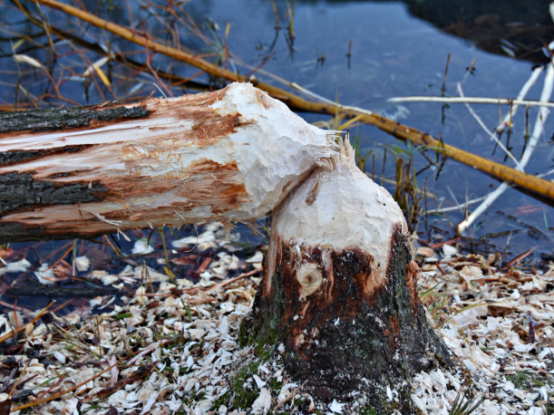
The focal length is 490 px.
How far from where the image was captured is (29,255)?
3142 mm

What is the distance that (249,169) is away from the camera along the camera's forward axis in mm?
1481

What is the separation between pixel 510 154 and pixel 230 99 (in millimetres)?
3059

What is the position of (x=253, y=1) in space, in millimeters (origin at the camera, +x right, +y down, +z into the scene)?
(-271, -2388, 5698)

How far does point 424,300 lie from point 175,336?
114 centimetres

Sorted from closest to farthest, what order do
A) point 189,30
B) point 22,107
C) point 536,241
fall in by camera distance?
point 536,241 → point 22,107 → point 189,30

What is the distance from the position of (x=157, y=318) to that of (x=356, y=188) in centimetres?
131

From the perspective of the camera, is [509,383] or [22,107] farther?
[22,107]

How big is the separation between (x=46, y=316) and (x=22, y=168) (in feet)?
4.57

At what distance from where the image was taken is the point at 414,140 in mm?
3879

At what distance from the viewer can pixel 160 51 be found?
4.21 m

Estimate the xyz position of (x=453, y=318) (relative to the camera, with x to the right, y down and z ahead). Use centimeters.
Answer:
(78, 49, 215)

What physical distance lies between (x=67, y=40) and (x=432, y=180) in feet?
12.5

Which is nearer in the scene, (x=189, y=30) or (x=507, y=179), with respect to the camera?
(x=507, y=179)

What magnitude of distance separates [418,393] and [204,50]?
4259mm

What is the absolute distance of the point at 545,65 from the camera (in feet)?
15.2

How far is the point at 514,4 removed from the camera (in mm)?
5459

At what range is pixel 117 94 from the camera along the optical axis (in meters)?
4.47

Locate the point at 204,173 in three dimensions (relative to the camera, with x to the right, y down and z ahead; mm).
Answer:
(-217, -102, 1475)

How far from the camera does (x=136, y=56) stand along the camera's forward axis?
16.2 feet

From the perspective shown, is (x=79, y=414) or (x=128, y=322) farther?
(x=128, y=322)

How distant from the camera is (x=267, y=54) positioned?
5025mm

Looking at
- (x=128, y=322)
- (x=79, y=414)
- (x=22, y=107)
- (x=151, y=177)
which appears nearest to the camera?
(x=151, y=177)
